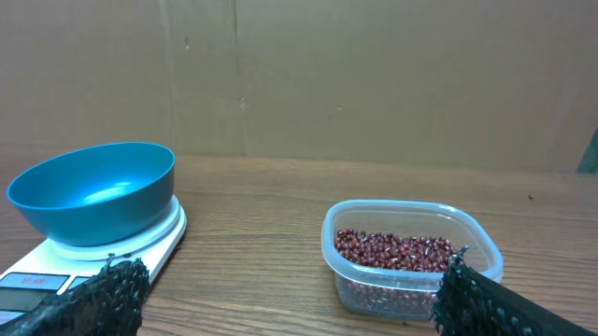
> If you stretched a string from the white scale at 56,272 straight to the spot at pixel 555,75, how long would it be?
They're about 77.5 cm apart.
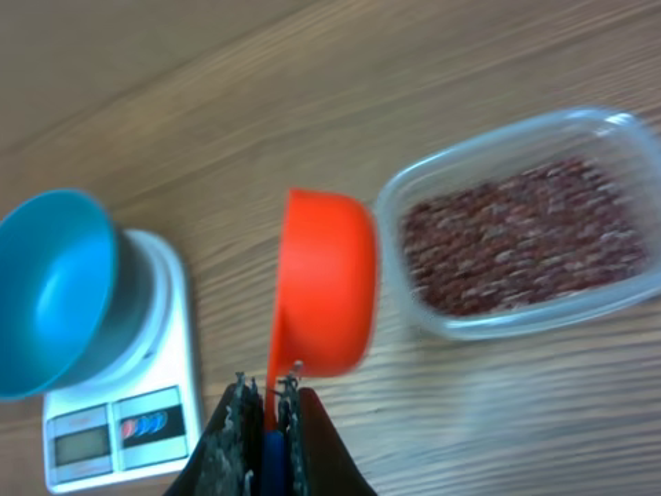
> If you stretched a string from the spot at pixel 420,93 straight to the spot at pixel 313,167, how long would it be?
They're about 11.4 cm apart.
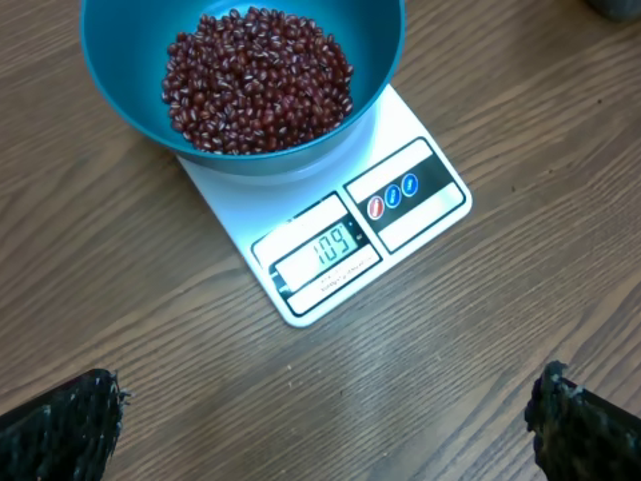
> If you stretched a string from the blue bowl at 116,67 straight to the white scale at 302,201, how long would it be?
They're about 12.9 cm apart.
